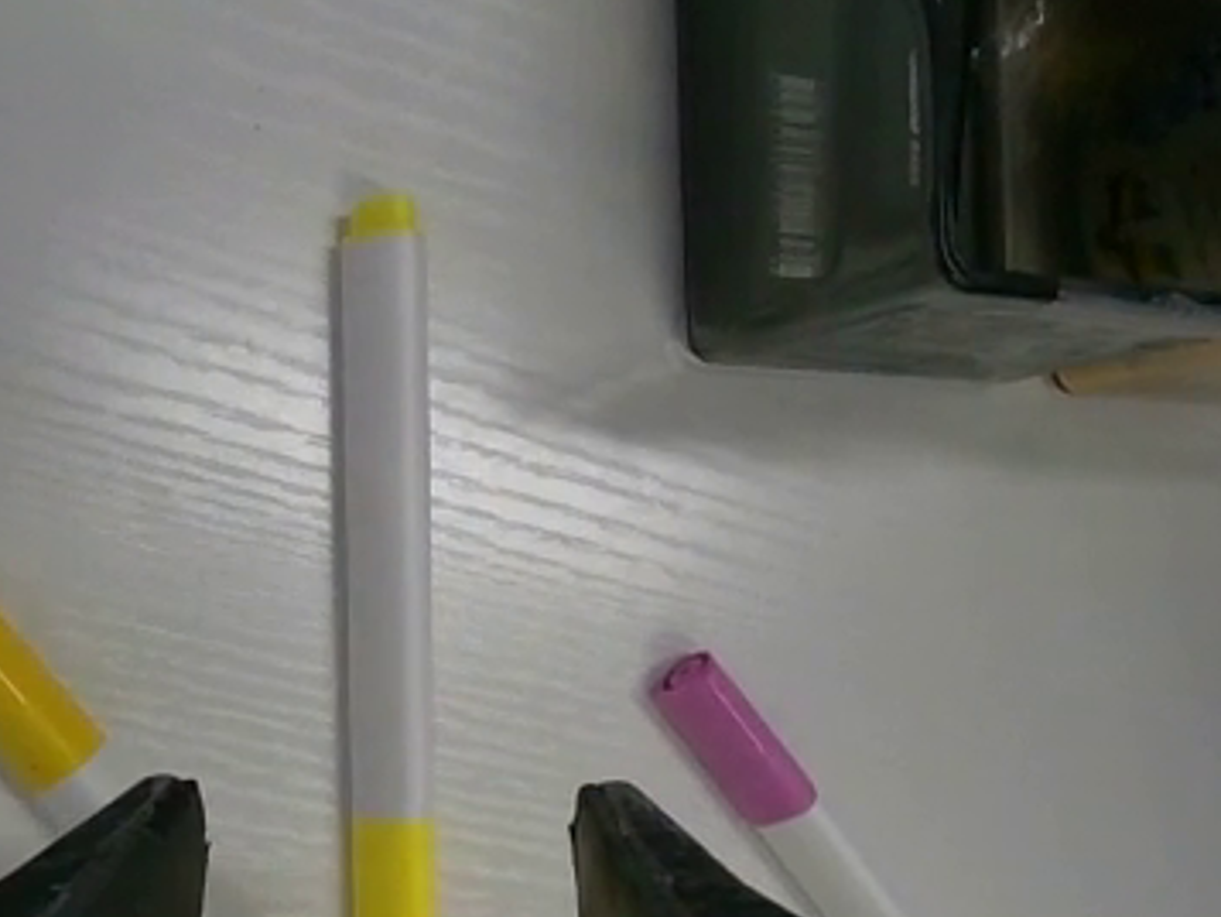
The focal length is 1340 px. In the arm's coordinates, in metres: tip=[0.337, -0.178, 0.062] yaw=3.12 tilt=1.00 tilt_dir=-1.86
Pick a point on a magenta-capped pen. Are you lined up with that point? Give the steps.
Magenta-capped pen: at (774, 795)
Going straight down, the gripper lands at: (265, 790)
Offset right in the image: about 0.084 m
Offset up in the image: about -0.002 m
Image right, in the arm's axes = (cos(yaw), sin(yaw)) = (cos(3.12), sin(3.12)) = (-1.000, 0.022)
Image up, in the arm's axes = (-sin(yaw), cos(yaw)) = (-0.022, -1.000)
Move = offset right * image right + offset up * image up = 0.084 * (-1.000, 0.022) + (-0.002) * (-0.022, -1.000) = (-0.084, 0.004) m
New position = tip + move = (0.337, -0.178) + (-0.084, 0.004) = (0.253, -0.174) m
Length of the move = sqrt((-0.084)^2 + 0.004^2) = 0.084 m
Lined up (within 0.02 m)? 0.084 >= 0.02, so no
